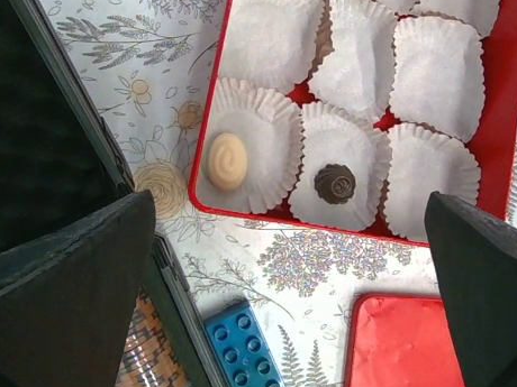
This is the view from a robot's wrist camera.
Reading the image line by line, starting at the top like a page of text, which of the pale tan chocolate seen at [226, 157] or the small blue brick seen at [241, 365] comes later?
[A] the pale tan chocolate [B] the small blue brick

[B] the small blue brick

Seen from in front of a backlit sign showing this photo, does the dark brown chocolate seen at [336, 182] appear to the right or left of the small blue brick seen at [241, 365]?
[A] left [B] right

[B] right

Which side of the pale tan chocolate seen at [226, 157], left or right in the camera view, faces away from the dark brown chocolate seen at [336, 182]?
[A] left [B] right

[A] left

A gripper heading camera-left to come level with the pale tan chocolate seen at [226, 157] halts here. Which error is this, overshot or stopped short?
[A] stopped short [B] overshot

[A] stopped short

